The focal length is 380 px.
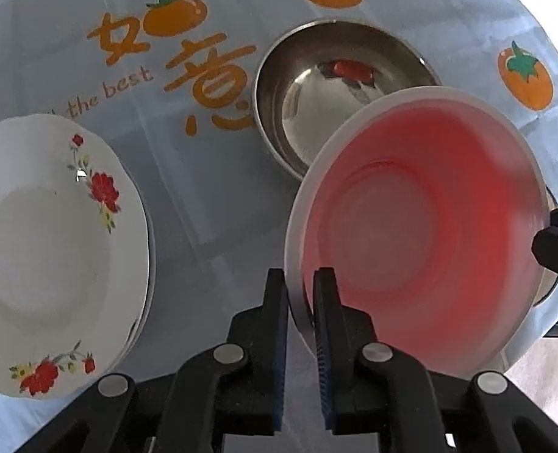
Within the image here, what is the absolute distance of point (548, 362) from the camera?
1.11m

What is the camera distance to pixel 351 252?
171mm

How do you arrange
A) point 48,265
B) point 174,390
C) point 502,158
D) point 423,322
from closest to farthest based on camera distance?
point 174,390 < point 502,158 < point 423,322 < point 48,265

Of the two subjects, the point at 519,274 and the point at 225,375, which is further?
the point at 519,274

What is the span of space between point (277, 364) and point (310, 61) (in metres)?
0.20

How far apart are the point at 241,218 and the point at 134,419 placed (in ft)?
0.62

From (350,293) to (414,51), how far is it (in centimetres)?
16.9

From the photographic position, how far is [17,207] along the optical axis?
21.4cm

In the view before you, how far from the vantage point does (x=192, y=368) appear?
0.258 ft

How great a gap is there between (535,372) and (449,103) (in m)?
1.46

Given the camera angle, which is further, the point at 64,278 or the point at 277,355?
the point at 64,278

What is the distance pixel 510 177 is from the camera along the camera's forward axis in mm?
137

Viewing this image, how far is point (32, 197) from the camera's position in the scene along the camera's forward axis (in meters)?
0.22

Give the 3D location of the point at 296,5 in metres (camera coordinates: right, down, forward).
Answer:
(0.014, -0.194, 0.289)

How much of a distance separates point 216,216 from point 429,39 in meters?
0.26

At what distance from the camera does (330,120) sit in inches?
9.57

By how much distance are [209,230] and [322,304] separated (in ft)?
0.52

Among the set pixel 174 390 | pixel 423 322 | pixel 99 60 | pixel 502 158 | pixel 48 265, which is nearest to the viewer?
pixel 174 390

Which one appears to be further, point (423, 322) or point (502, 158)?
point (423, 322)

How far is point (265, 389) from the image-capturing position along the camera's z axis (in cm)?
7.7

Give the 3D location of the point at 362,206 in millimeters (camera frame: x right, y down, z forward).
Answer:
(38, -9, 170)

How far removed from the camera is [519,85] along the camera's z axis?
0.31m

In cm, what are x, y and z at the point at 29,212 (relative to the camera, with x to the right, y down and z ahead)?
(-17.1, -0.5, 21.6)
